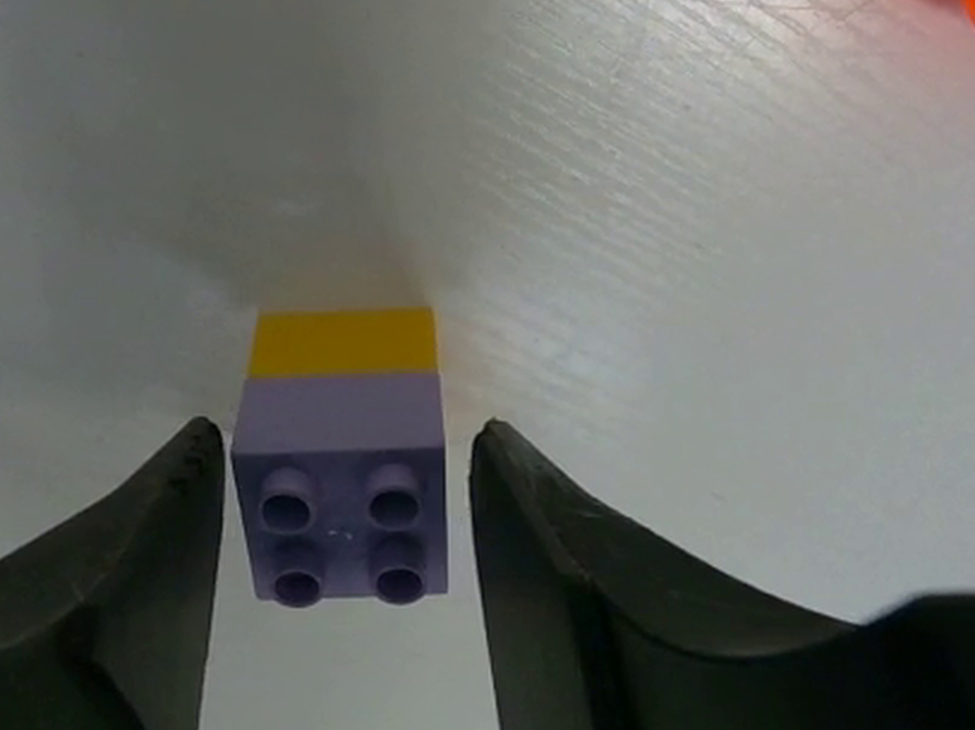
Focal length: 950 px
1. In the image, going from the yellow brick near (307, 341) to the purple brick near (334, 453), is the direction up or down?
Down.
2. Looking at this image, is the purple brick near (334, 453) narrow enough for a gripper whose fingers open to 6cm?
Yes.
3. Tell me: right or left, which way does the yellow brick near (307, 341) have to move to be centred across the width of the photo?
Right.
